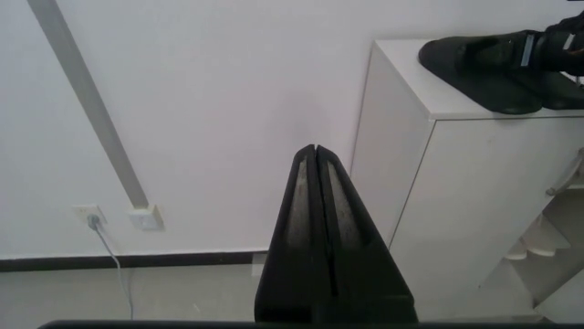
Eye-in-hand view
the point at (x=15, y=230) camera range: 821 millimetres
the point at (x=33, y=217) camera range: 785 millimetres
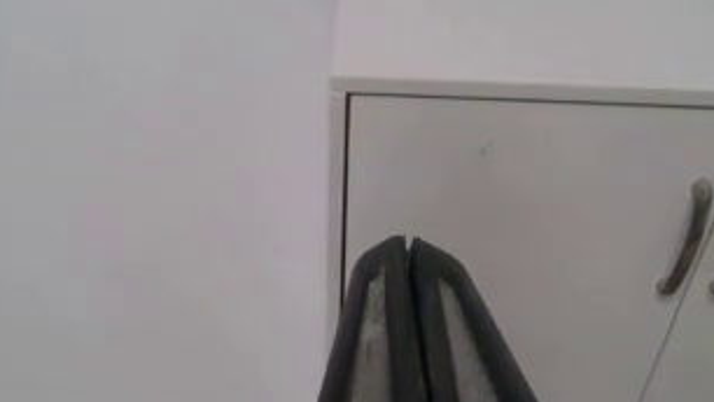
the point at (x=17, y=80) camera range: 707 millimetres
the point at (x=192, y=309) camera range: 858 millimetres
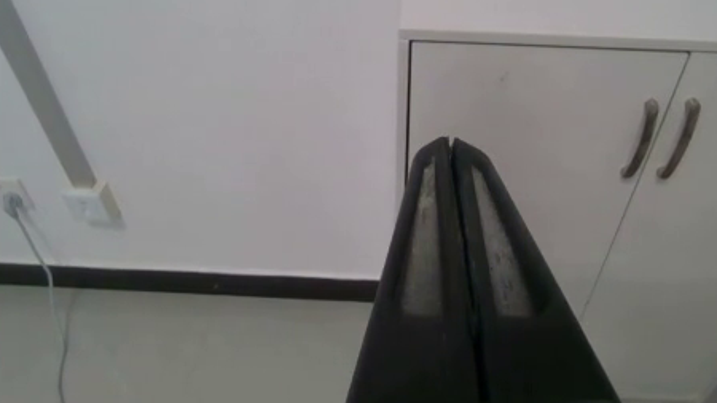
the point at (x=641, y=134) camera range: 449 millimetres
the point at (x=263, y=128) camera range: 807 millimetres
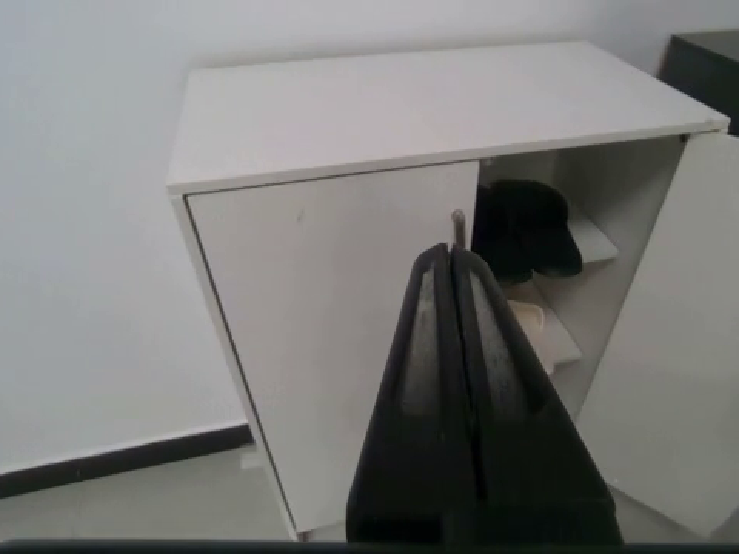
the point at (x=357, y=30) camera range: 572 millimetres
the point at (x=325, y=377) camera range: 521 millimetres
